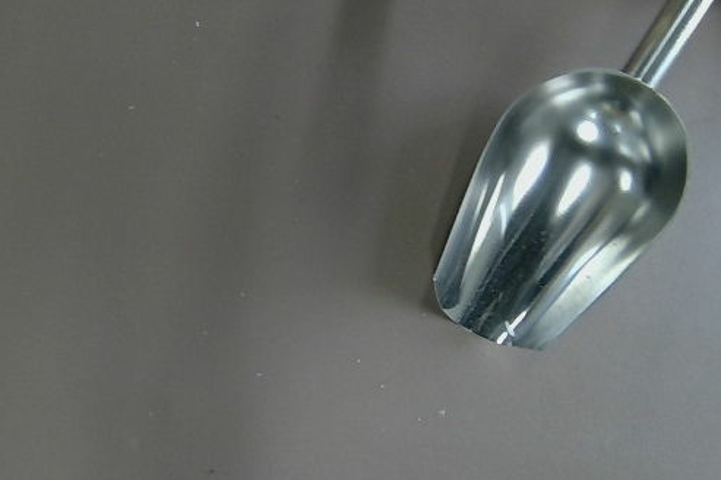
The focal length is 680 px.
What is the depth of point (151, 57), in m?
0.359
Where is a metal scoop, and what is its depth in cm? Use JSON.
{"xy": [579, 174], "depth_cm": 34.4}
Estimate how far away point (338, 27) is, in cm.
36.2
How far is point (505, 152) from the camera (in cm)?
33.3
